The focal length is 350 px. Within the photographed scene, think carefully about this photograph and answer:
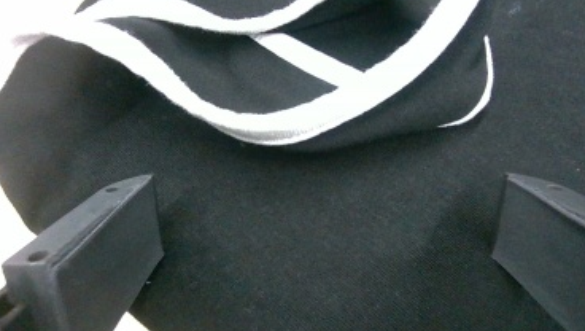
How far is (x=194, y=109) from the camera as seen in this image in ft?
0.28

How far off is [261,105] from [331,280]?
0.05m

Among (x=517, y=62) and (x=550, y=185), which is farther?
(x=517, y=62)

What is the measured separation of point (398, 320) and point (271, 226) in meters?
0.04

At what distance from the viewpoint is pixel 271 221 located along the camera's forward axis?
0.294 feet

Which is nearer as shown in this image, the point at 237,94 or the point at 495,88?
the point at 237,94

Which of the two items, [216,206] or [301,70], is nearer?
[216,206]

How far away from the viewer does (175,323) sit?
81 millimetres

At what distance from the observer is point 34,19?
0.14 m

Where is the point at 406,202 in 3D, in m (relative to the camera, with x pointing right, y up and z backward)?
(0.030, -0.010, -0.090)

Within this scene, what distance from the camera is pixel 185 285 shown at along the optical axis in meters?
0.08

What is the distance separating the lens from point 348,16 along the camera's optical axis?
0.12m

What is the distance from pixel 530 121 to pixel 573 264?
0.07 meters

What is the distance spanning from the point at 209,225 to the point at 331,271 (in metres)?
0.03

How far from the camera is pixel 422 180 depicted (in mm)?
93

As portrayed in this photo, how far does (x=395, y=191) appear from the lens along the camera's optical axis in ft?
0.30

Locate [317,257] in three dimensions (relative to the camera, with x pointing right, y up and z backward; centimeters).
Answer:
(0.6, -2.3, -8.5)

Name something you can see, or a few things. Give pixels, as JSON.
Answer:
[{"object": "folded strap", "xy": [296, 120]}]
